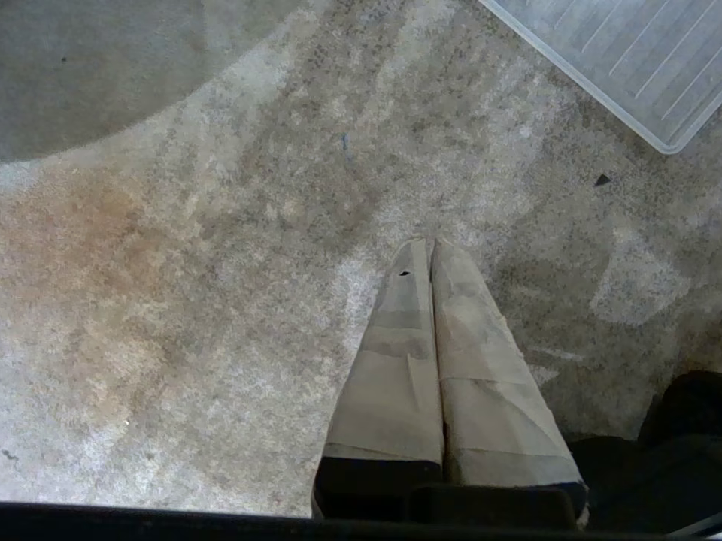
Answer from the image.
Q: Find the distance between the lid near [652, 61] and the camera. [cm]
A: 43.0 centimeters
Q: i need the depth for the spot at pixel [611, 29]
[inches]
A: 16.8 inches
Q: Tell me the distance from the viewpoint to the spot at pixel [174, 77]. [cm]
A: 46.6 centimeters
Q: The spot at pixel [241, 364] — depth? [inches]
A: 20.8 inches
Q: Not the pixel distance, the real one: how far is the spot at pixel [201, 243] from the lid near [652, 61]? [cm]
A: 46.2 centimeters
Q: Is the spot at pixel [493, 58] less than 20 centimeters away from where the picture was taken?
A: no
